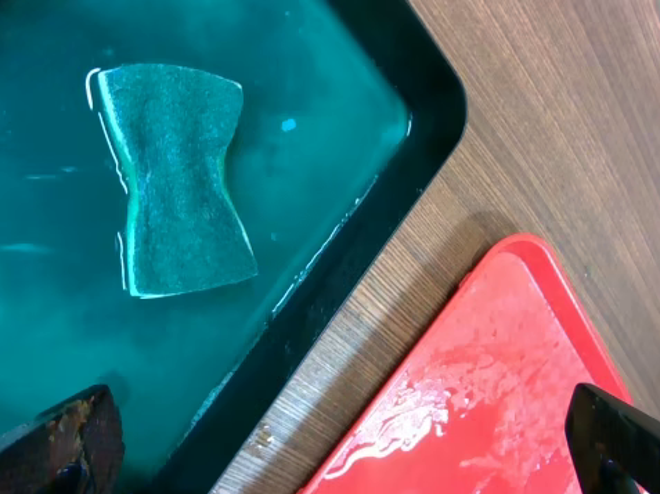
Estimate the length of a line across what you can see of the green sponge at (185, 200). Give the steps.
Physical span ≈ 8.8 cm
Edge pixels: (163, 65), (201, 290)
Apparent span = √((201 - 163)² + (290 - 65)²) = 228 px
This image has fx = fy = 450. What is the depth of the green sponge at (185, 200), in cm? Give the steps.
Depth = focal length · physical span / apparent span = 450 · 8.8 / 228 = 17.4 cm
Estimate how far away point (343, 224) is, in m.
0.25
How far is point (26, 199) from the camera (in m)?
0.17
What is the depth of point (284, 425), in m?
0.25
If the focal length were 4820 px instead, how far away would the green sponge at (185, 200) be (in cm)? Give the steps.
Depth = focal length · physical span / apparent span = 4820 · 8.8 / 228 = 186.0 cm
